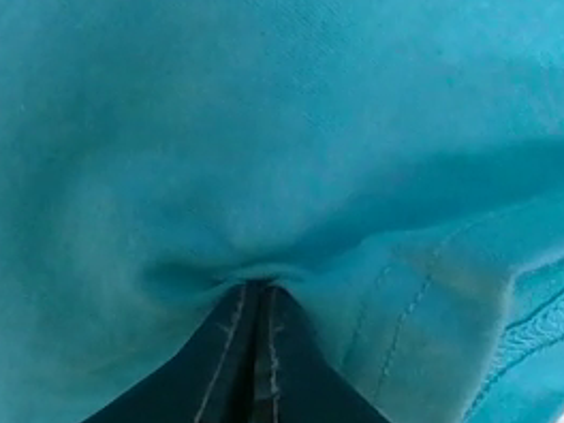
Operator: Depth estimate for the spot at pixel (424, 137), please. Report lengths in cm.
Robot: The depth is 13.6 centimetres.
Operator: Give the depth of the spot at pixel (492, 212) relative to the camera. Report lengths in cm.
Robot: Approximately 14.2 centimetres.
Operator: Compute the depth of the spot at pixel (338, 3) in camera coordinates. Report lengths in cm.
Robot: Approximately 12.9 centimetres.
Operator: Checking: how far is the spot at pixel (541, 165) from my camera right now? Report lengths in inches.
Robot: That's 5.5 inches.
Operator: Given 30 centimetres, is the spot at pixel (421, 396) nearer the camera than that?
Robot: yep
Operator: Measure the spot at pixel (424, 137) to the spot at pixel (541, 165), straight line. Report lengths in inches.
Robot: They're about 0.8 inches apart.
